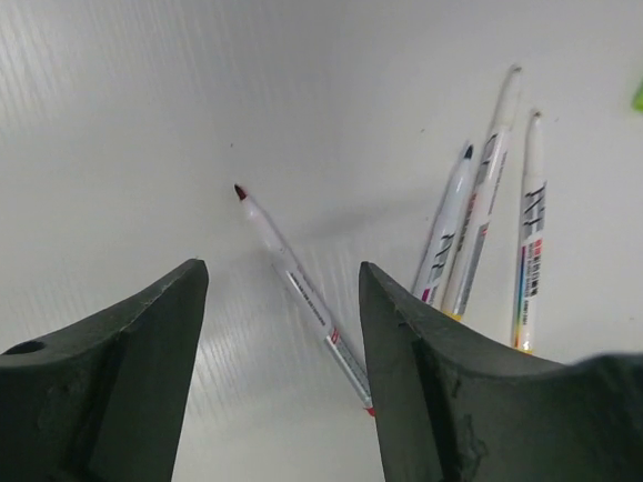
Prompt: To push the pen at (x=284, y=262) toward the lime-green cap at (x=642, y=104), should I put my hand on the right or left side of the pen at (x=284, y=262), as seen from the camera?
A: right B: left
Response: B

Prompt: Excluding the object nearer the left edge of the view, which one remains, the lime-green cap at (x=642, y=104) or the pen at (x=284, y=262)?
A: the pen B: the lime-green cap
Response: B

